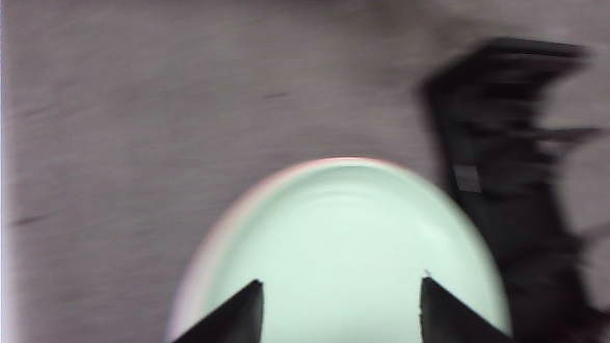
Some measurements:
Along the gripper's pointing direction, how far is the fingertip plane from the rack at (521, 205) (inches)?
10 inches
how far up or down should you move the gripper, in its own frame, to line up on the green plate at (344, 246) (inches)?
down by 3 inches
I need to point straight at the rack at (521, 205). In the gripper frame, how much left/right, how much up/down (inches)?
right by 6 inches and down by 3 inches
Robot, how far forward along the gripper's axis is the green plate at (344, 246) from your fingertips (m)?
0.15 metres
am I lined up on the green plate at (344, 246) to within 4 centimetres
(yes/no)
no
